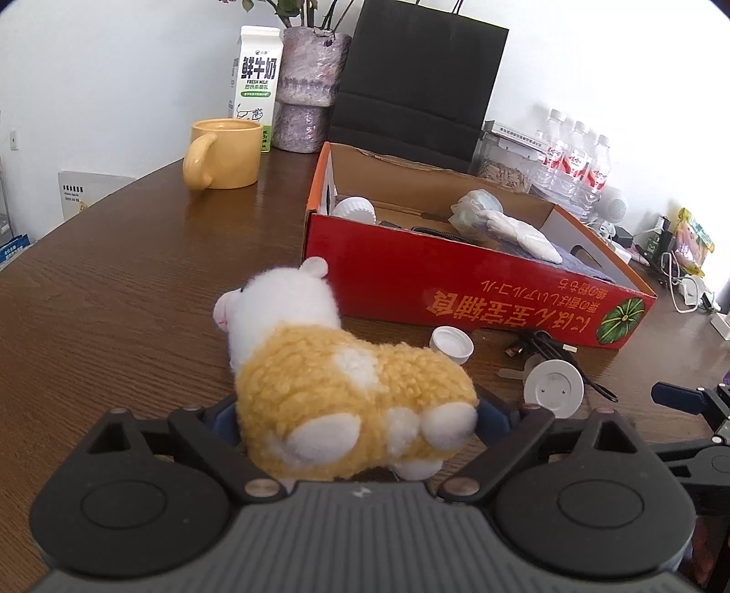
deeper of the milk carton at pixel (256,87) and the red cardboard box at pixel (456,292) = milk carton
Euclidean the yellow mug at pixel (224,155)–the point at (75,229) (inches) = 7.5
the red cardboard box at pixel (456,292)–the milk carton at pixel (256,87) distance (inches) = 19.2
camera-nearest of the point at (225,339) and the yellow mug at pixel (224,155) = point at (225,339)
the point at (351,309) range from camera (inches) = 9.0
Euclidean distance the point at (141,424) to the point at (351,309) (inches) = 6.3
